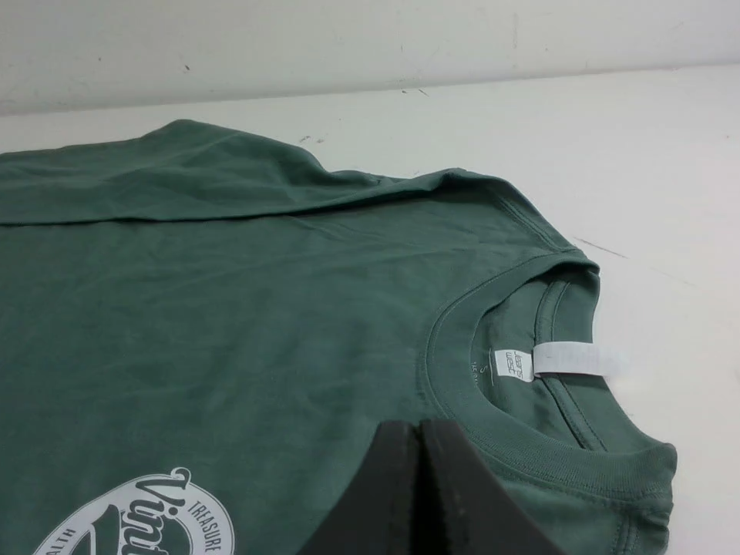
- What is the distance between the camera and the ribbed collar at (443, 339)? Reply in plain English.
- The estimated depth of the ribbed collar at (443, 339) from the camera is 37.2 centimetres.
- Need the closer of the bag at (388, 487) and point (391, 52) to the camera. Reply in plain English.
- No bag in view, so I can't say.
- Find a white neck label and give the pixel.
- (573, 358)
